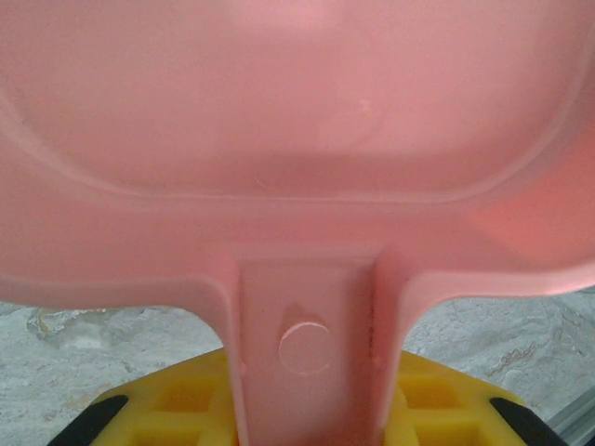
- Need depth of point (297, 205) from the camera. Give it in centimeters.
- Its depth is about 7.8 centimeters.
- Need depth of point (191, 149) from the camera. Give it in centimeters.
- Its depth is about 7.9 centimeters.
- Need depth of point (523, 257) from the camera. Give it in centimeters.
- Its depth is about 6.0 centimeters.
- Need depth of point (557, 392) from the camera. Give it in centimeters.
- Its depth is about 40.7 centimeters.
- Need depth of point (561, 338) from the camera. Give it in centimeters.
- Its depth is about 42.0 centimeters.
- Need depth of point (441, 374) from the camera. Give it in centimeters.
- Its depth is about 7.1 centimeters.
